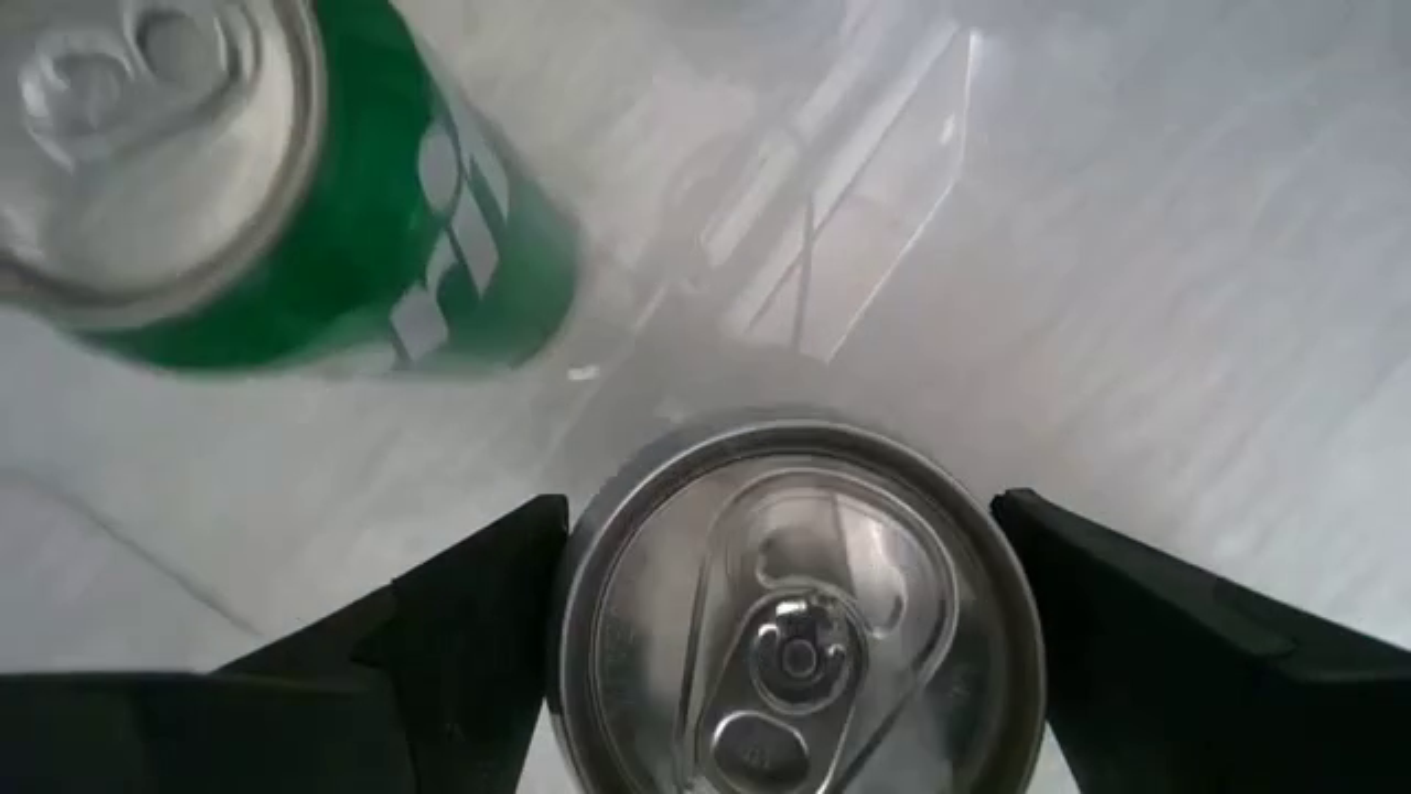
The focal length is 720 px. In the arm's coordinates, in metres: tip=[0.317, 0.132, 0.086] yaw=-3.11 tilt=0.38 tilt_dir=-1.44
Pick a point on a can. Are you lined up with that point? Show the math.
Can: at (796, 640)
Where the gripper would land: (786, 520)
Error right in the picture ~ 0.000 m
Error up in the picture ~ -0.010 m
Picture right, in the arm's axes = (cos(yaw), sin(yaw)) = (cos(-3.11), sin(-3.11)) = (-1.000, -0.032)
Picture up, in the arm's axes = (-sin(yaw), cos(yaw)) = (0.032, -1.000)
Move = error right * picture right + error up * picture up = 0.000 * (-1.000, -0.032) + (-0.010) * (0.032, -1.000) = (0.000, 0.010) m
Goal = tip + move = (0.317, 0.132) + (0.000, 0.010) = (0.317, 0.142) m
Length of the move = sqrt(0.000**2 + 0.010**2) = 0.010 m
Lined up (within 0.02 m)? 0.010 < 0.02, so yes
